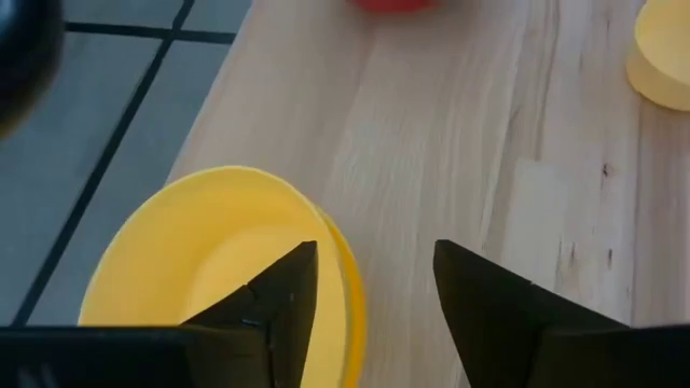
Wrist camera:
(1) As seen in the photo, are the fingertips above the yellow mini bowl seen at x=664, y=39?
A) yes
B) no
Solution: B) no
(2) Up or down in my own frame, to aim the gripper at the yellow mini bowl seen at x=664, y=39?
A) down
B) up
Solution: B) up
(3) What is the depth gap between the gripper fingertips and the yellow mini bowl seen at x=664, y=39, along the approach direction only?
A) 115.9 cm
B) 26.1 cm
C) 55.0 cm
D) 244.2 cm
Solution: B) 26.1 cm
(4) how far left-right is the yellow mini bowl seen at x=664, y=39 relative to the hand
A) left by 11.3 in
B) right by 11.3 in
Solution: B) right by 11.3 in
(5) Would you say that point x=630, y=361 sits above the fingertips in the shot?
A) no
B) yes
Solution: A) no
